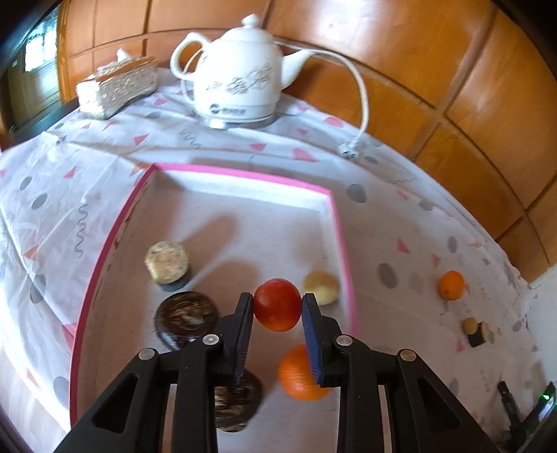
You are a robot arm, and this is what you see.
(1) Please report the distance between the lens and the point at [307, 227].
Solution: approx. 208 millimetres
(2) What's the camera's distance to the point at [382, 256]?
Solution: approx. 217 millimetres
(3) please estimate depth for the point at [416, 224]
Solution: approx. 276 millimetres
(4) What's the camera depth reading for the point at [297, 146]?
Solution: approx. 261 millimetres
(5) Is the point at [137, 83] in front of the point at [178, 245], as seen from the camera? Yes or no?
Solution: no
